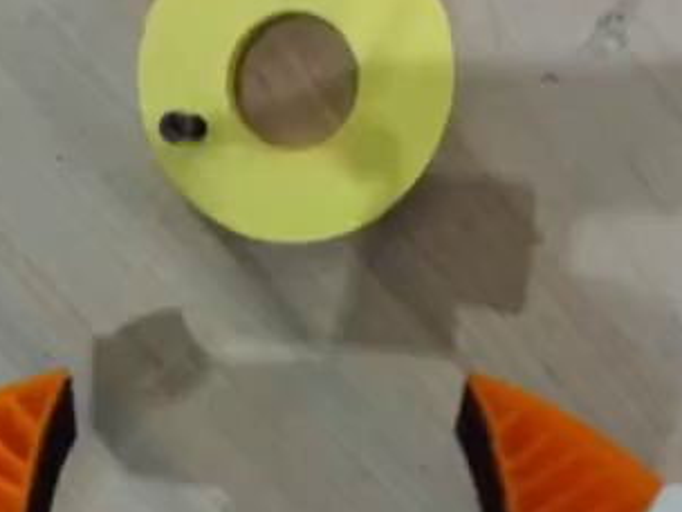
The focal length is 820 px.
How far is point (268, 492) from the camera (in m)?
0.284
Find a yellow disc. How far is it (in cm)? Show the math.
Pixel: (288, 194)
Edges: (142, 111), (447, 111)
Span in pixels = 447 - 142 = 305 px
Physical span ~ 8.7 cm
Depth = focal length * physical span / span in pixels = 820 * 8.7 / 305 = 23.4 cm
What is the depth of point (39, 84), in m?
0.256
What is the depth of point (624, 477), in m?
0.170
